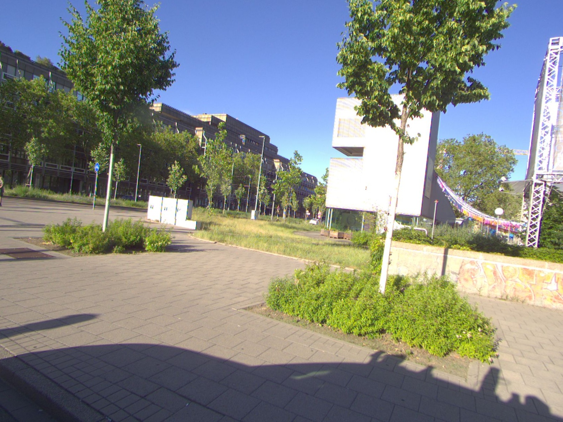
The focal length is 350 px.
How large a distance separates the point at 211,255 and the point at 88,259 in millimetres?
2912

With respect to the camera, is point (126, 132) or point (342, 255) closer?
point (126, 132)

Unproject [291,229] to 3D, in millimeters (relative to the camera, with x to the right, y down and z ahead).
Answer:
(970, 1630, 31856)

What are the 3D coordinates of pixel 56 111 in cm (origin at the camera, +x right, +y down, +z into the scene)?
(-3429, -1453, 5458)

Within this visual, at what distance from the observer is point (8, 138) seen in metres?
50.4

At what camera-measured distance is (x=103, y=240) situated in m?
7.92

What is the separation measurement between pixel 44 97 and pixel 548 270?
61626 millimetres

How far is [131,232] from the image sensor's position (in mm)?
8650

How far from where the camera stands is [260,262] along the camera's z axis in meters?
8.86

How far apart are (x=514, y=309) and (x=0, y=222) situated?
584 inches

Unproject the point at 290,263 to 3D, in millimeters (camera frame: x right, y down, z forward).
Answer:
(247, 1360, 9182)

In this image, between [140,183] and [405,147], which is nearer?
[405,147]

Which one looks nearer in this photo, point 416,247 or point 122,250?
point 122,250

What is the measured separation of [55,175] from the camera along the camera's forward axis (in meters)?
64.4

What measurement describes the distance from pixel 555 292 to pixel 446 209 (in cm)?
4298

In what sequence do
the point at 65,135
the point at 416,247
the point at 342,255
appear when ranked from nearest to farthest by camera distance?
1. the point at 416,247
2. the point at 342,255
3. the point at 65,135

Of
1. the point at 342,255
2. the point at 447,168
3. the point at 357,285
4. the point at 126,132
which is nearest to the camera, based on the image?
the point at 357,285

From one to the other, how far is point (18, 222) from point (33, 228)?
187 centimetres

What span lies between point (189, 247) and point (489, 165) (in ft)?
216

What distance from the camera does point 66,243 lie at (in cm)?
792

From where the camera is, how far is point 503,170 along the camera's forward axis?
64.9 meters

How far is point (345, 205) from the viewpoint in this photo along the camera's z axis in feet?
114

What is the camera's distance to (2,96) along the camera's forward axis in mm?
50033
